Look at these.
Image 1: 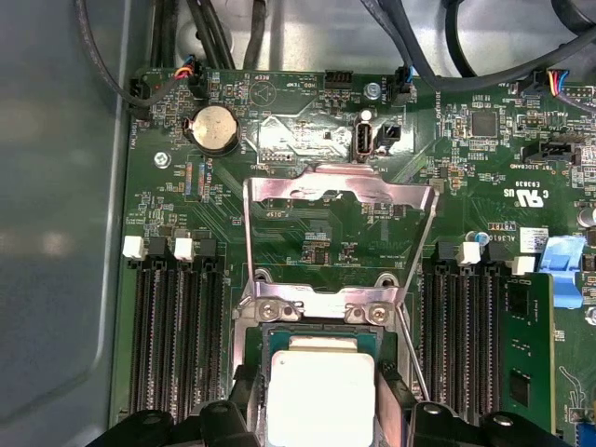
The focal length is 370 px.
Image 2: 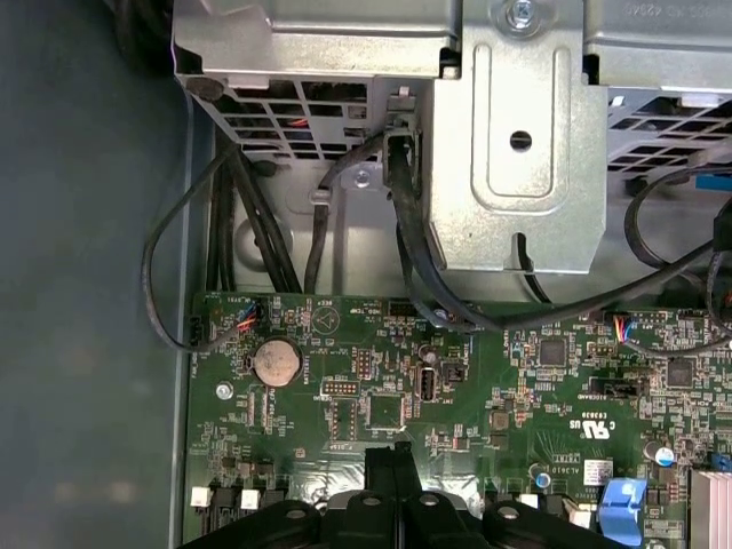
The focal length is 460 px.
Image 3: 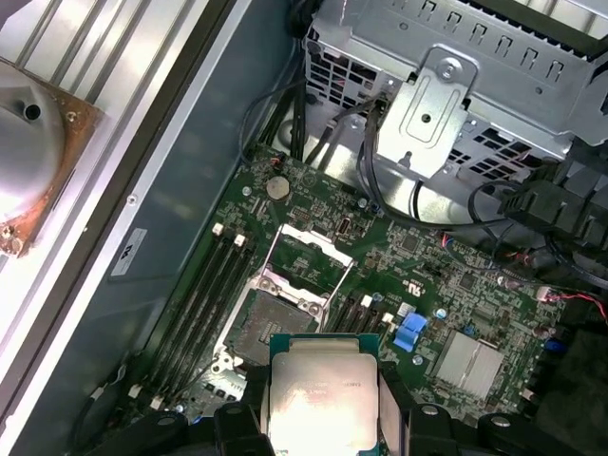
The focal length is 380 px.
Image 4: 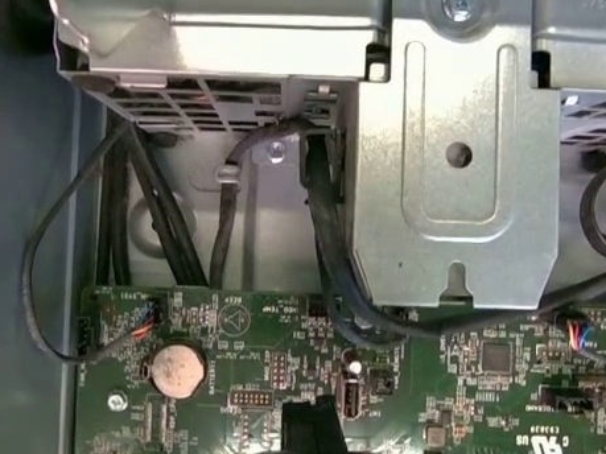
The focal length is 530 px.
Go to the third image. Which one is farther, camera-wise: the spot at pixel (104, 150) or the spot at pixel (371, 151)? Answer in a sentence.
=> My answer is the spot at pixel (104, 150).
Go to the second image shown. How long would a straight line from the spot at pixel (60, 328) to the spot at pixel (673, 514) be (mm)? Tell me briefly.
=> Somewhere around 251 mm.
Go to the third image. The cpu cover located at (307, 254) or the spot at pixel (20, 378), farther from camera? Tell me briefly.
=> The cpu cover located at (307, 254), I'd say.
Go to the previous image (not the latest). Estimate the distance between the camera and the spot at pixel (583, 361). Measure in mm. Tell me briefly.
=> Depth: 277 mm.
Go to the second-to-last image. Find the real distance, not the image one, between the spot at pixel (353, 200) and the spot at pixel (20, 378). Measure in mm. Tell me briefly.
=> Around 252 mm, point to point.
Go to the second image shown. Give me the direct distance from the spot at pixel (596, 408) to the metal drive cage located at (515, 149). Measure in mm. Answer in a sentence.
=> I get 137 mm.
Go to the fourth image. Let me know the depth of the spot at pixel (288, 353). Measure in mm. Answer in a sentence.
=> The spot at pixel (288, 353) sits about 204 mm away.
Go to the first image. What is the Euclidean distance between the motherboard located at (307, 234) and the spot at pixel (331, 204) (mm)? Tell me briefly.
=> 17 mm or so.
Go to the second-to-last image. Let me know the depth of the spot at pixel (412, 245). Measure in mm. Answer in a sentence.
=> The camera is 323 mm from the spot at pixel (412, 245).
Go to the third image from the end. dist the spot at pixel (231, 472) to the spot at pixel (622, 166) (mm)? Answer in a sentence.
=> They're about 222 mm apart.
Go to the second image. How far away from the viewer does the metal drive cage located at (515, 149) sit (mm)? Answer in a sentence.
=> The metal drive cage located at (515, 149) sits about 123 mm away.
